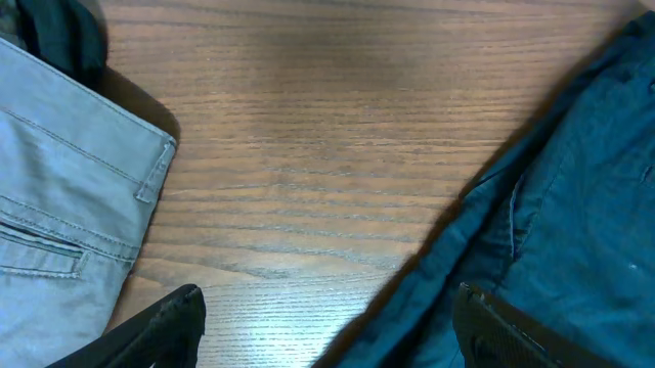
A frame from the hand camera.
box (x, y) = No box in this image
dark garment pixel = (x=61, y=37)
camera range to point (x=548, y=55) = 26 centimetres
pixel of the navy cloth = (x=573, y=204)
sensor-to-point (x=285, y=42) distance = 25 centimetres
